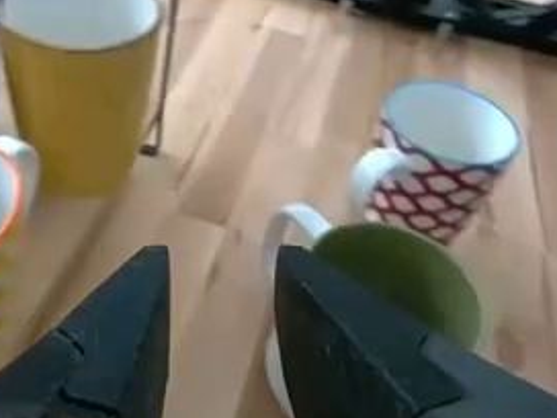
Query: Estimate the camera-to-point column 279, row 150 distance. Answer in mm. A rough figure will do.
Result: Approx. 554 mm
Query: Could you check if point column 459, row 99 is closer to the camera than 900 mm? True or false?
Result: True
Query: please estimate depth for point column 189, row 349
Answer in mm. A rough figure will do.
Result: Approx. 406 mm
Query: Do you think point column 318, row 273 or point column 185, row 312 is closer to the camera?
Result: Point column 318, row 273
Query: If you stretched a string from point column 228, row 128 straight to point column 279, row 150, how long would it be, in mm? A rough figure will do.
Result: Approx. 49 mm
